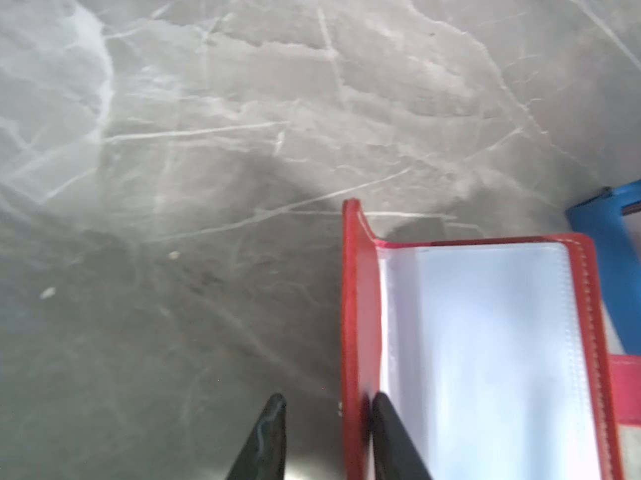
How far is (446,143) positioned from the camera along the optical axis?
167 millimetres

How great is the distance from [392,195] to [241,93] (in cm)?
7.9

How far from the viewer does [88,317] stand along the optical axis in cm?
11.8

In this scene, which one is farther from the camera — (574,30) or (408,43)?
(574,30)

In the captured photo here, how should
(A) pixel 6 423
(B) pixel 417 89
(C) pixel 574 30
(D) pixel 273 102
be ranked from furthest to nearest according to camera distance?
(C) pixel 574 30 → (B) pixel 417 89 → (D) pixel 273 102 → (A) pixel 6 423

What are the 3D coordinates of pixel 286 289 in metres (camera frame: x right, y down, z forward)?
(-0.013, 0.018, 0.136)

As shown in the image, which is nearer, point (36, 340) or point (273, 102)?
point (36, 340)

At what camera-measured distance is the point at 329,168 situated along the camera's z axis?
0.15 metres

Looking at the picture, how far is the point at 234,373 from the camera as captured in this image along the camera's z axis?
0.417 feet

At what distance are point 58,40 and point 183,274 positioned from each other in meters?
0.10

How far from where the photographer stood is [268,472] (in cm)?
7.7

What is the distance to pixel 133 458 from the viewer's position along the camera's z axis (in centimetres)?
11.6

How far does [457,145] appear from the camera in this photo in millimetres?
169

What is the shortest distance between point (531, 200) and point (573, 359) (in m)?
0.09

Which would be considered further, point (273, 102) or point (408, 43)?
point (408, 43)

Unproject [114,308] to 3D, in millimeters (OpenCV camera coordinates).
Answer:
(-70, 22, 120)

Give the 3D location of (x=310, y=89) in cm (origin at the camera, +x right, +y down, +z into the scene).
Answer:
(-0.4, -6.5, 15.0)

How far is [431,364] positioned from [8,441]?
14.0 centimetres

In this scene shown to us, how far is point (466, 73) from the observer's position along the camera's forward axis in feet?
0.58

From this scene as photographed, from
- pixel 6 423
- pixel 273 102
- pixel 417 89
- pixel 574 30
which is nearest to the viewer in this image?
pixel 6 423

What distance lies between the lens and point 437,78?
0.17m

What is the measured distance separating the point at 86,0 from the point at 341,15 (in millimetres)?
108

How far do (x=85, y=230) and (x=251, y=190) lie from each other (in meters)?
0.06
